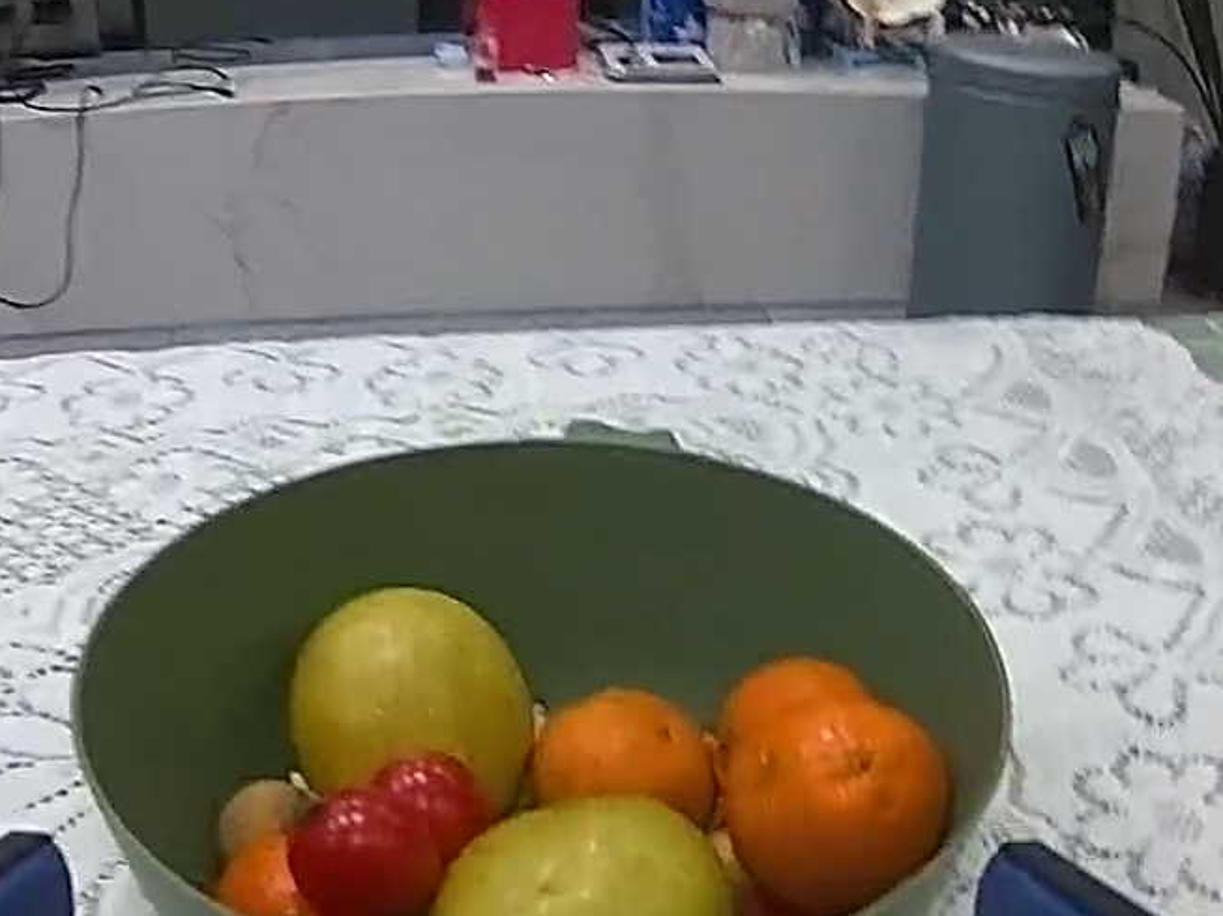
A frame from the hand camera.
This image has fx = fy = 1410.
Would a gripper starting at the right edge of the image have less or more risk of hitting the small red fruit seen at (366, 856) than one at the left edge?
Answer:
less
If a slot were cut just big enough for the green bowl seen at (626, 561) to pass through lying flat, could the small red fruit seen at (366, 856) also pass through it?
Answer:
yes
